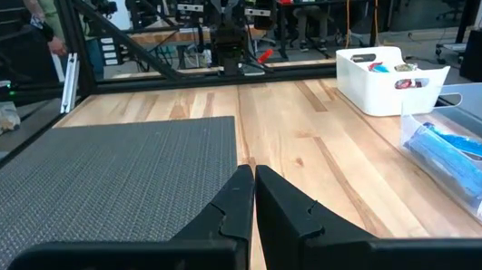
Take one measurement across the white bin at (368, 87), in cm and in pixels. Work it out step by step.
Real size ≈ 18.9 cm
Edges: (338, 81), (444, 81)
Size in pixels = 444 - 338 = 106 px
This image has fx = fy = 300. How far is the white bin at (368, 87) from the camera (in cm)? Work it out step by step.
Distance from the camera = focal length · real size / size in pixels = 300 · 18.9 / 106 = 53.5 cm
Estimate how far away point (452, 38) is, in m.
4.19
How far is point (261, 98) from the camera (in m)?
0.65
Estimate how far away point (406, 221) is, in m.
0.30
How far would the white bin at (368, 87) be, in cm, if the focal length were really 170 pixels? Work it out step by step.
Distance from the camera = focal length · real size / size in pixels = 170 · 18.9 / 106 = 30.3 cm
